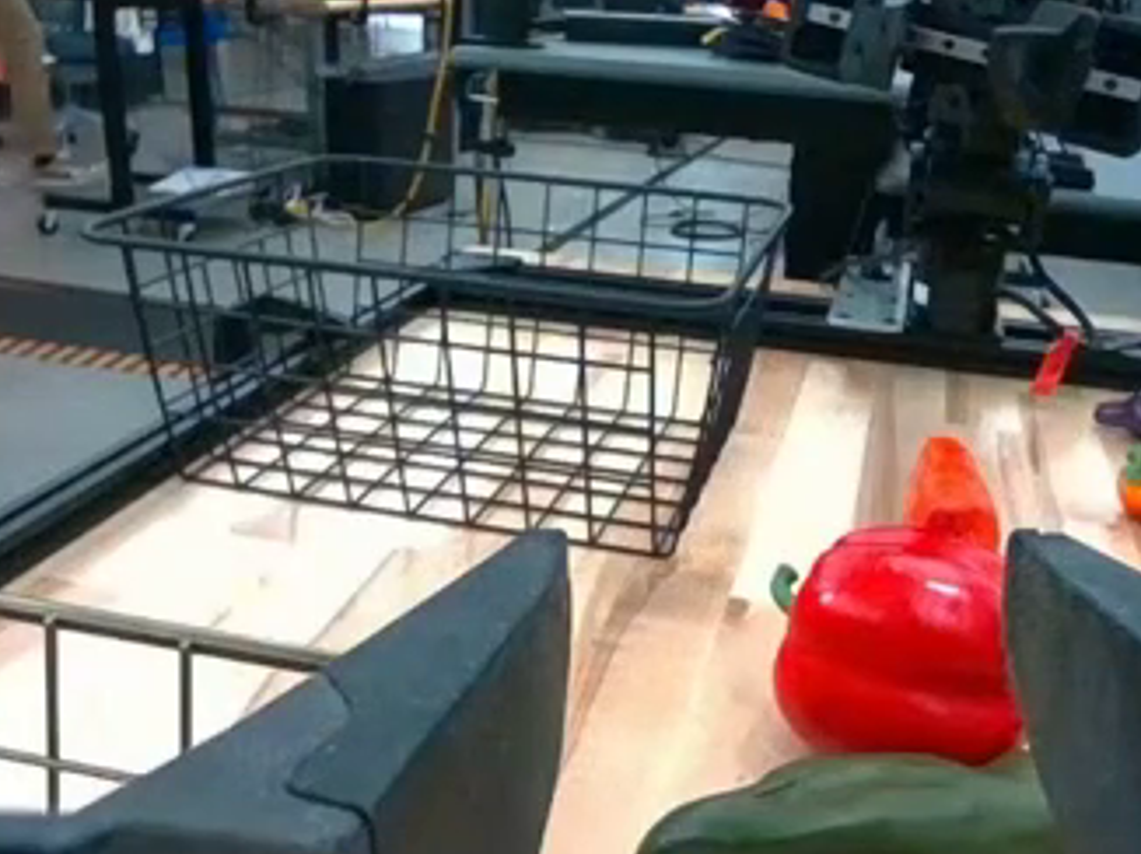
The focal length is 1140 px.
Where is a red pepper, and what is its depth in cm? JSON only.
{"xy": [894, 684], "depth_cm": 33.8}
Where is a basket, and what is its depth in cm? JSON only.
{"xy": [456, 362], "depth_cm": 70.6}
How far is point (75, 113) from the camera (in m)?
5.161
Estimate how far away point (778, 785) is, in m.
0.317
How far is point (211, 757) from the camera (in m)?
0.064
